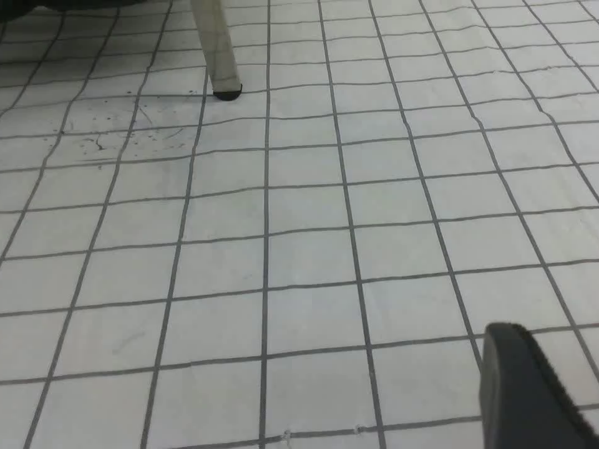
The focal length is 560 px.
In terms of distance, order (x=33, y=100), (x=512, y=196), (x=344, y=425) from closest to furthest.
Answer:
(x=344, y=425), (x=512, y=196), (x=33, y=100)

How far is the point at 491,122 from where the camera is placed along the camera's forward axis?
502 mm

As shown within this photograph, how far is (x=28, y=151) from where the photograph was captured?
516 mm

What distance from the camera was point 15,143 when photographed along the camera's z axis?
52.7 cm

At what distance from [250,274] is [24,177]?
23.2 centimetres

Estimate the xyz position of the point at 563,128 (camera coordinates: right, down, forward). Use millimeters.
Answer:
(231, -84, 486)

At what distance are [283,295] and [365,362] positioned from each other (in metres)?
0.072

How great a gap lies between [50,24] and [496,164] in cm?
57.6

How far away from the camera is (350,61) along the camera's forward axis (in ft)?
2.002

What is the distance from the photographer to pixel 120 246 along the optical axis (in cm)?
41.5

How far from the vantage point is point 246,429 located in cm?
30.2

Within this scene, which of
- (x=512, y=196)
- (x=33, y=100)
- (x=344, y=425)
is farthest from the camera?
(x=33, y=100)

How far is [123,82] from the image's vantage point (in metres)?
0.606

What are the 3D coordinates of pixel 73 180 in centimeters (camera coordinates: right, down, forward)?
(-18.5, -3.6, 47.8)

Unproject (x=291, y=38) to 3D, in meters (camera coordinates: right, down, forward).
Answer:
(-0.009, -0.216, 0.661)

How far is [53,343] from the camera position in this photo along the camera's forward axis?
357mm

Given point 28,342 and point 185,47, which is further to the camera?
point 185,47

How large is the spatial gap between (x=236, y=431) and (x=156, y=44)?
1.657 feet

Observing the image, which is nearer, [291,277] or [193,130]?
[291,277]

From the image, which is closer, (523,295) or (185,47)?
(523,295)

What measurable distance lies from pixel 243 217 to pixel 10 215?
0.178m

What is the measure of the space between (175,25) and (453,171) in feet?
1.398

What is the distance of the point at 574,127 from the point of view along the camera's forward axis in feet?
1.594
